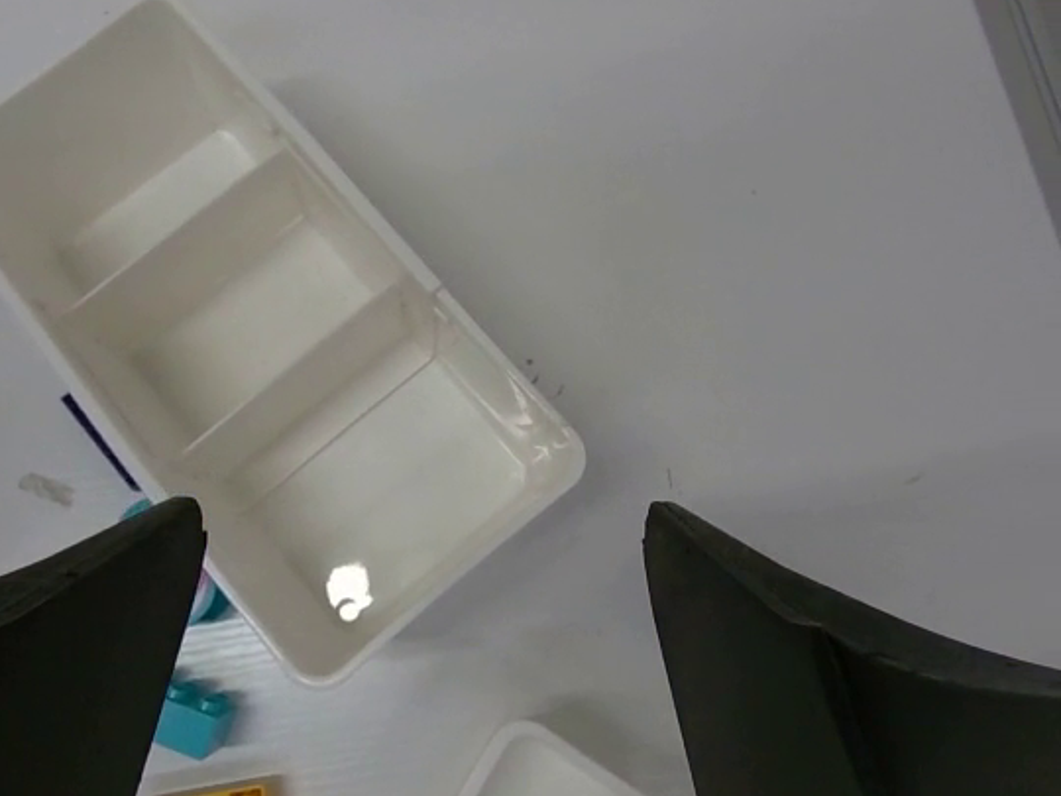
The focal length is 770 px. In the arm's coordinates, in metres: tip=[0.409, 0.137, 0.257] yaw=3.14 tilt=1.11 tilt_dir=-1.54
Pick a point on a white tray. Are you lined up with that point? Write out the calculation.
White tray: at (150, 162)
Spot straight below the gripper: (461, 565)
Offset right in the picture ≈ -0.174 m
Offset up in the picture ≈ 0.222 m
Picture right, in the arm's axes = (cos(yaw), sin(yaw)) = (cos(3.14), sin(3.14)) = (-1.000, 0.002)
Picture up, in the arm's axes = (-sin(yaw), cos(yaw)) = (-0.002, -1.000)
Move = offset right * picture right + offset up * picture up = -0.174 * (-1.000, 0.002) + 0.222 * (-0.002, -1.000) = (0.174, -0.222) m
Goal = tip + move = (0.409, 0.137) + (0.174, -0.222) = (0.583, -0.085) m
Length of the move = sqrt(0.174^2 + (-0.222)^2) = 0.282 m
Lined up (within 0.02 m)? 0.282 >= 0.02, so no
